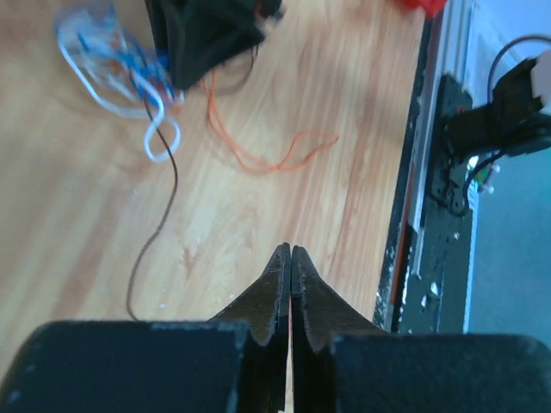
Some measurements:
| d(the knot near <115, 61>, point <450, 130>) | 0.402 meters |
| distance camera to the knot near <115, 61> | 0.259 meters |
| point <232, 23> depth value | 0.232 meters |
